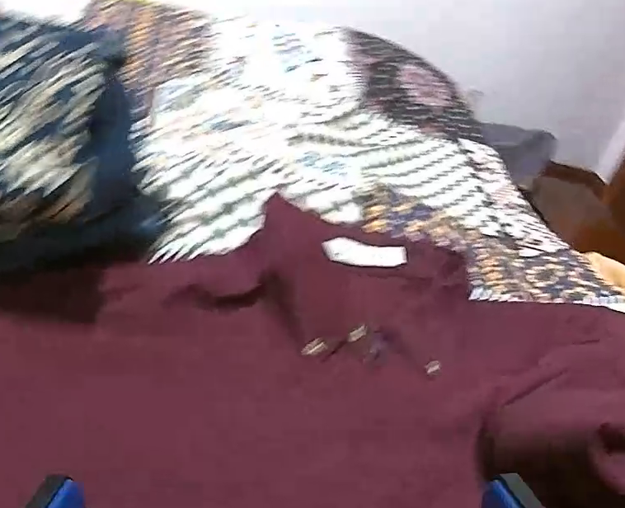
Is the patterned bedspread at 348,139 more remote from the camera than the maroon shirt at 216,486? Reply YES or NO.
YES.
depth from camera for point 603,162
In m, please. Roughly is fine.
2.11 m.
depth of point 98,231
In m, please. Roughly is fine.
0.28 m.
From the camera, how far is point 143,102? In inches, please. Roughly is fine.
21 in.
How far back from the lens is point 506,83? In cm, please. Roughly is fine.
172 cm.
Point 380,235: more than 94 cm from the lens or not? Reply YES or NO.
NO.
